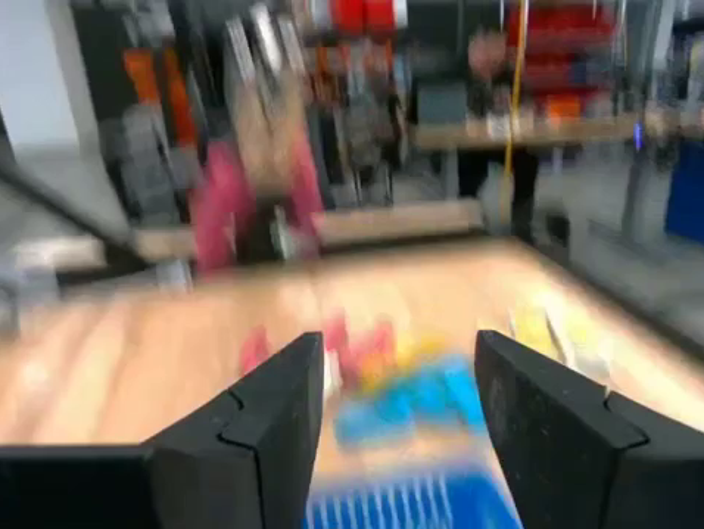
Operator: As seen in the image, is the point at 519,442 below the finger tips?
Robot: Yes
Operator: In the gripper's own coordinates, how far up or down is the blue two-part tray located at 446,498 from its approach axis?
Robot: 150 mm down
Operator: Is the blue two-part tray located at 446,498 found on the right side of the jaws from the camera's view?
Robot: Yes
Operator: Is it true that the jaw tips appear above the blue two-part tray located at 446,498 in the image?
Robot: Yes
